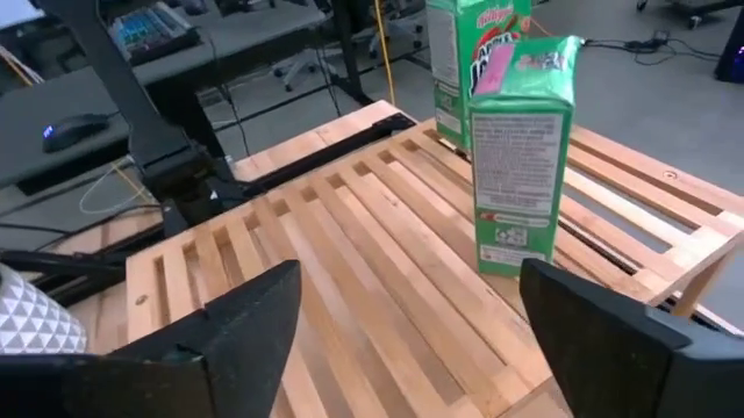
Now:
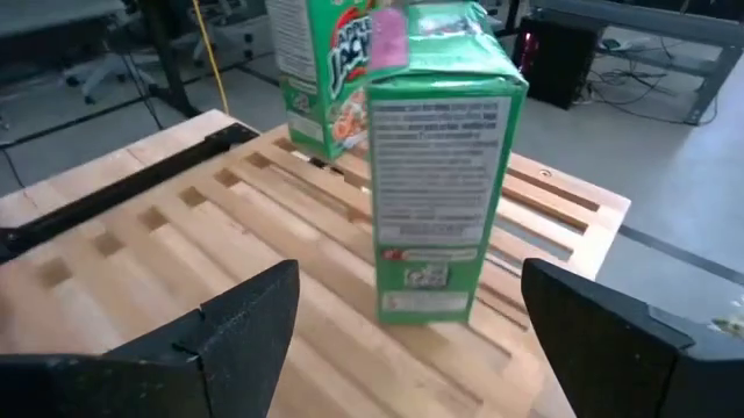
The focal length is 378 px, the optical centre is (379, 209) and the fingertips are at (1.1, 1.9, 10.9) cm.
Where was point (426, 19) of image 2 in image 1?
[526, 54]
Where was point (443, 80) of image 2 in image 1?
[518, 102]
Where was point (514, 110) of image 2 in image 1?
[566, 123]
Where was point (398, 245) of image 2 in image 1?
[490, 209]
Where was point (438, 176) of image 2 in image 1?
[516, 164]
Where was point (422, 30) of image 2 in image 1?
[520, 63]
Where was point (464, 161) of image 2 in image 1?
[533, 155]
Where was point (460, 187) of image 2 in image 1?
[531, 172]
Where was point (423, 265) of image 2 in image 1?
[509, 227]
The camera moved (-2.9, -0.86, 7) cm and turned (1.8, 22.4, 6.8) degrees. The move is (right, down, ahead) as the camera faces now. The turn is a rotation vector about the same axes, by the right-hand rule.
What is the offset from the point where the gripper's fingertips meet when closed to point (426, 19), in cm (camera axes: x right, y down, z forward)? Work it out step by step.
Same point in image 1: (526, 54)
Lens distortion: small
Without the rotation = (526, 54) rotated by (-1.8, -22.4, -6.8) degrees = (354, 70)
Shift in x = 354 − 426 = -72 px
Pixels from centre = 354 − 379 = -25 px
Depth = (focal length × move right − pixels from centre × move ahead) ÷ shift = (378 × (-2.9) − (-25) × 7) ÷ (-72) = (-1096.2 − (-175)) ÷ (-72) = -921.2 ÷ (-72) = 12.8 cm
Right of the camera = (x − centre x) × depth ÷ focal length = (426 − 379) × 12.8 ÷ 378 = 1.6 cm
Down from the camera = (y − centre y) × depth ÷ focal length = (19 − 209) × 12.8 ÷ 378 = -6.4 cm
From the fingertips = (right, down, depth) − fingertips = (1.6, -6.4, 12.8) − (1.1, 1.9, 10.9) = (0.5, -8.3, 1.9) cm
Between the fingers? no
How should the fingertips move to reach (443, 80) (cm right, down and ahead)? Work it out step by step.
Same point in image 1: (518, 102)
Lens distortion: small
Without the rotation = (518, 102) rotated by (-1.8, -22.4, -6.8) degrees = (352, 114)
Shift in x = 352 − 443 = -91 px
Pixels from centre = 352 − 379 = -27 px
Depth = (focal length × move right − pixels from centre × move ahead) ÷ shift = (378 × (-2.9) − (-27) × 7) ÷ (-91) = (-1096.2 − (-189)) ÷ (-91) = -907.2 ÷ (-91) = 10.0 cm
Right of the camera = (x − centre x) × depth ÷ focal length = (443 − 379) × 10.0 ÷ 378 = 1.7 cm
Down from the camera = (y − centre y) × depth ÷ focal length = (80 − 209) × 10.0 ÷ 378 = -3.4 cm
From the fingertips = (right, down, depth) − fingertips = (1.7, -3.4, 10.0) − (1.1, 1.9, 10.9) = (0.6, -5.3, -0.9) cm
Between the fingers? no
